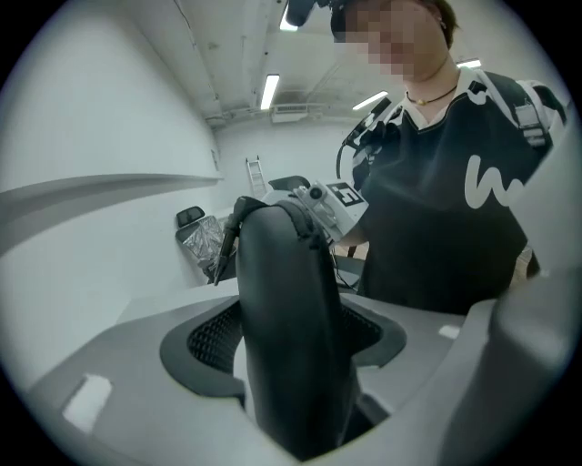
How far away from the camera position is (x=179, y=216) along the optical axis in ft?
4.885

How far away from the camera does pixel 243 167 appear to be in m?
3.642

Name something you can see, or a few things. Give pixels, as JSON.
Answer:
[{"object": "case", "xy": [288, 344]}]

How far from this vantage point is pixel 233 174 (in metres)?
3.658
